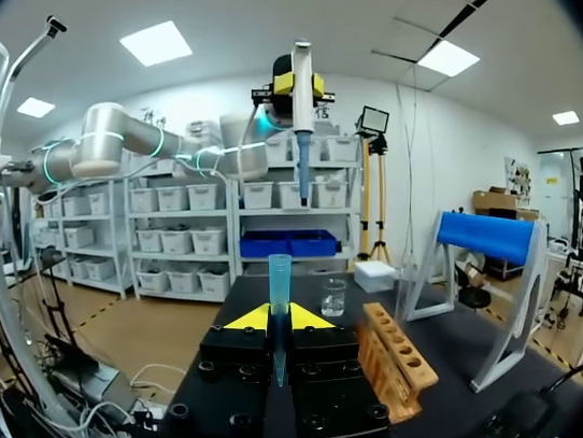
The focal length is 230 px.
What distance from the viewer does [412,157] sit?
253.1 centimetres

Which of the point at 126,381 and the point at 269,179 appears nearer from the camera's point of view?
the point at 126,381

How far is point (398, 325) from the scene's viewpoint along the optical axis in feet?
0.927

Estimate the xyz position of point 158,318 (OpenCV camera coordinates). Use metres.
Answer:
(-1.226, 0.919, 1.701)

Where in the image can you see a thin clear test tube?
(279, 279)

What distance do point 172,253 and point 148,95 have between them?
2199mm

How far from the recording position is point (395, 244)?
2.595 metres

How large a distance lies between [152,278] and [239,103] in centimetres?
216.6

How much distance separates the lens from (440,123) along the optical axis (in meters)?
2.514

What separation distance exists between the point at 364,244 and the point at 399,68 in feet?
7.030

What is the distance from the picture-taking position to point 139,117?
2317 millimetres

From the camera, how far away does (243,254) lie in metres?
1.961

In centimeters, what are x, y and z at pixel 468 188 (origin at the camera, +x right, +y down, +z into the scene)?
(263.2, -45.7, 259.5)

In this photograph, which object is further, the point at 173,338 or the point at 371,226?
the point at 371,226

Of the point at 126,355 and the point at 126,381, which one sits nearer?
the point at 126,381

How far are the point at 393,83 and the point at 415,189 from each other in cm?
146.4

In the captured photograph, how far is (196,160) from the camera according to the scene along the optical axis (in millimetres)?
656

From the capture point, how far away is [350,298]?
2.084 feet
